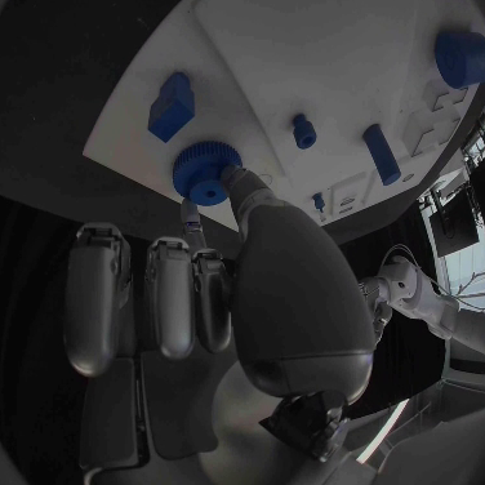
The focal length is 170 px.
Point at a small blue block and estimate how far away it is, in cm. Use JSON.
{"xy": [174, 106], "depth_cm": 6.7}
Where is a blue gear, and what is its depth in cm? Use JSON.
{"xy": [197, 168], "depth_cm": 12.5}
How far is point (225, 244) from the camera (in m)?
0.35
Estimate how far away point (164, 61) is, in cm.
6.8
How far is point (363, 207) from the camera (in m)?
0.29
